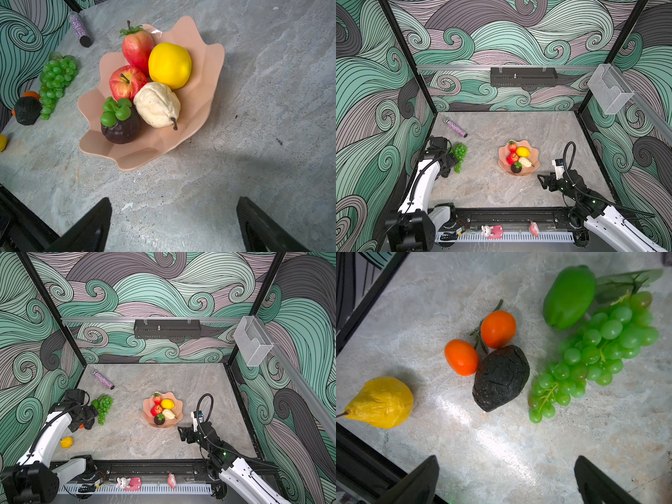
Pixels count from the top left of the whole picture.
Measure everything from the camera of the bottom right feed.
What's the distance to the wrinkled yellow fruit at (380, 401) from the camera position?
150 millimeters
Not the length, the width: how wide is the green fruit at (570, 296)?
45 millimeters
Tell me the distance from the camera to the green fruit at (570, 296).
147 millimeters
